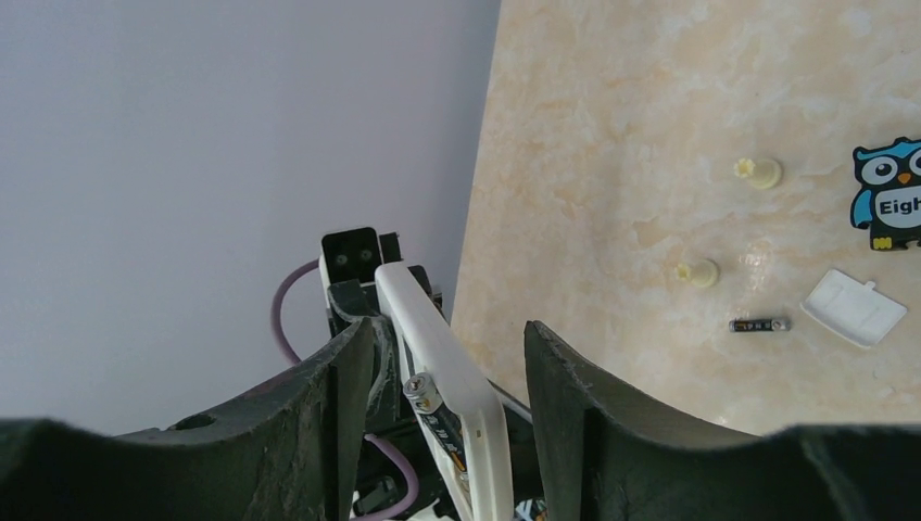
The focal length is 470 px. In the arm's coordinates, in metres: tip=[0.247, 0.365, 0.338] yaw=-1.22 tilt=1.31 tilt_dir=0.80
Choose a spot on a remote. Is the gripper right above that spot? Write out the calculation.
Remote: pixel (456, 364)
Spot straight below the gripper: (849, 341)
Gap right in the picture ~ -0.007 m
Gap up in the picture ~ -0.011 m
Picture right, in the arm's axes = (cos(yaw), sin(yaw)) = (cos(-1.22), sin(-1.22)) = (0.344, -0.939)
Picture up, in the arm's axes = (-sin(yaw), cos(yaw)) = (0.939, 0.344)
Move = gap right * picture right + gap up * picture up = -0.007 * (0.344, -0.939) + (-0.011) * (0.939, 0.344) = (-0.013, 0.003) m
New position = tip + move = (0.247, 0.365) + (-0.013, 0.003) = (0.234, 0.368) m
Length of the move = sqrt((-0.013)**2 + 0.003**2) = 0.013 m
Lined up (within 0.02 m)? 0.013 < 0.02, so yes
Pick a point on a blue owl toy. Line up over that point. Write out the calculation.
Blue owl toy: pixel (890, 195)
Spot straight below the gripper: (849, 341)
Gap right in the picture ~ 0.039 m
Gap up in the picture ~ 0.089 m
Picture right, in the arm's axes = (cos(yaw), sin(yaw)) = (cos(-1.22), sin(-1.22)) = (0.344, -0.939)
Picture up, in the arm's axes = (-sin(yaw), cos(yaw)) = (0.939, 0.344)
Move = gap right * picture right + gap up * picture up = 0.039 * (0.344, -0.939) + 0.089 * (0.939, 0.344) = (0.097, -0.006) m
New position = tip + move = (0.247, 0.365) + (0.097, -0.006) = (0.344, 0.359) m
Length of the move = sqrt(0.097**2 + (-0.006)**2) = 0.097 m
Lined up already (within 0.02 m)? 0.097 >= 0.02, so no
